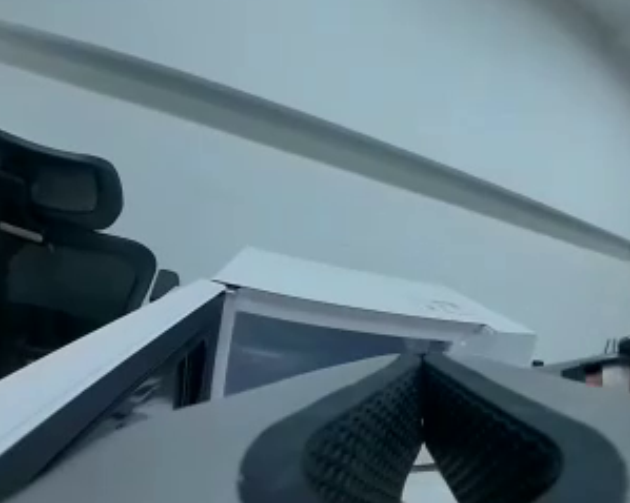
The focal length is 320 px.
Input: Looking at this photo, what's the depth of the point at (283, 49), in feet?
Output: 4.0
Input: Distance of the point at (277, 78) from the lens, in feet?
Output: 4.1
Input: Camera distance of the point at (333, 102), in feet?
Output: 4.2
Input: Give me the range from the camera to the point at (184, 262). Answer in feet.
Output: 4.7
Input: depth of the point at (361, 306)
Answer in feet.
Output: 1.3
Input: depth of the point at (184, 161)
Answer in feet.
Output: 4.5
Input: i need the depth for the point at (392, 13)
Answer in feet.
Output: 4.1
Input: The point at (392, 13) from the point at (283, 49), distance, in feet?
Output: 1.9
